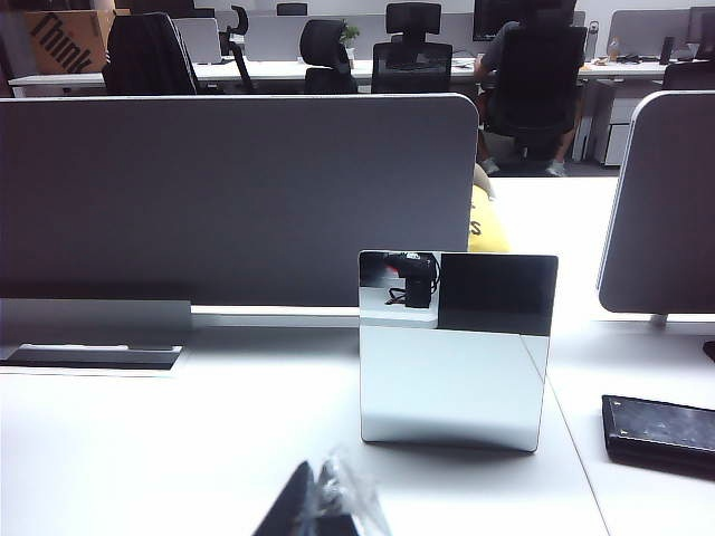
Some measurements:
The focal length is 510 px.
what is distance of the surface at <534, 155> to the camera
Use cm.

It's about 353.1 cm away.

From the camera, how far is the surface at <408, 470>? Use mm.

I'd estimate 549 mm.

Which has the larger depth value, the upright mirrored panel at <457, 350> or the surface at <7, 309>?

The surface at <7, 309> is further.

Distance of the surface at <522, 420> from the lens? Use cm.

Maybe 55.2 cm.

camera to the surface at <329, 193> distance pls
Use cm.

Roughly 71.7 cm.

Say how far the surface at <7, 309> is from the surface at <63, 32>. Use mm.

Around 3910 mm, point to point.

